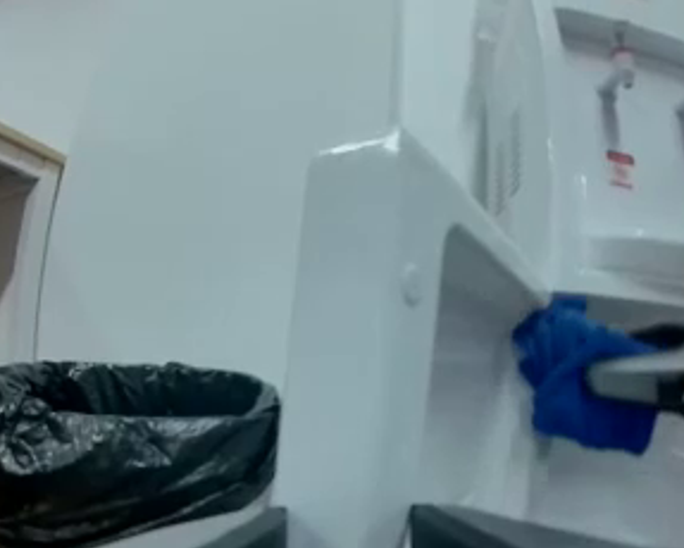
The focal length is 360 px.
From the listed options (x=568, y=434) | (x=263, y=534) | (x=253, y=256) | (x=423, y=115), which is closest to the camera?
(x=263, y=534)

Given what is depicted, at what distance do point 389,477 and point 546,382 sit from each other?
0.724 ft

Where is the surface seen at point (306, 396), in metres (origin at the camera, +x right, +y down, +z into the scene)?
(-0.010, 0.034, 0.096)

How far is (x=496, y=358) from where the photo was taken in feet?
0.781

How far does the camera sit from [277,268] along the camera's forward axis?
1.370 feet

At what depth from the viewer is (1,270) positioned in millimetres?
734

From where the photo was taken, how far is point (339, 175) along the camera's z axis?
0.106m

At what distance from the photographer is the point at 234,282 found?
42.8 centimetres

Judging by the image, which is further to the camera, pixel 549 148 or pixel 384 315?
pixel 549 148

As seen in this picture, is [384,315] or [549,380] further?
[549,380]

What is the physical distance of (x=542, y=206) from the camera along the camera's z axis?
1.115ft

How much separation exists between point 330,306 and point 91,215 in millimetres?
551

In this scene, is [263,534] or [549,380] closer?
[263,534]

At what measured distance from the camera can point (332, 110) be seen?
0.438 metres

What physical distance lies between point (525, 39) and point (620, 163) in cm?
19.8

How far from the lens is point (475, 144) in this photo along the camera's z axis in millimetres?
638

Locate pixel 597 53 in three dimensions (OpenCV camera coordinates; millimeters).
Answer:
(311, -283, 370)

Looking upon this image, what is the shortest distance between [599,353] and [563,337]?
0.098 feet

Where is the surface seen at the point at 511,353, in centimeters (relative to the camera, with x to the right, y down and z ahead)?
(13.0, 5.8, 25.5)

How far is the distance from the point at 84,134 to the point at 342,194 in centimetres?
64.0

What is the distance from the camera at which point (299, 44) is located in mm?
470

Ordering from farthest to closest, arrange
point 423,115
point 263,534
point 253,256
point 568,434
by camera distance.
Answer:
point 423,115 > point 253,256 > point 568,434 > point 263,534

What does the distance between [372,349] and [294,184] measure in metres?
0.364
